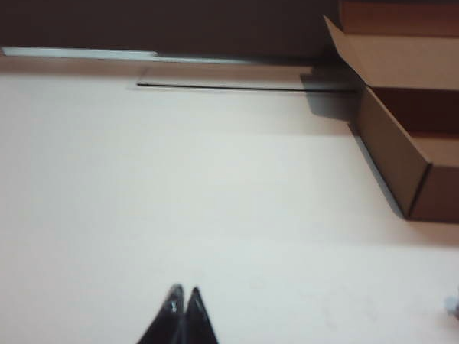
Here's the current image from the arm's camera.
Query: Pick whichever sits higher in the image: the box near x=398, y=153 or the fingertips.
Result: In the image, the box near x=398, y=153 appears higher than the fingertips.
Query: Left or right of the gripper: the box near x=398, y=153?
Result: Right.
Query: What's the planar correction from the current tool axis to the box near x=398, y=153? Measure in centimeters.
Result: Move the gripper 18.3 cm right and 8.1 cm down.
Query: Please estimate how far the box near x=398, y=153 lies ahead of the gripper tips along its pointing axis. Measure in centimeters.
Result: The box near x=398, y=153 is 24.4 cm ahead.
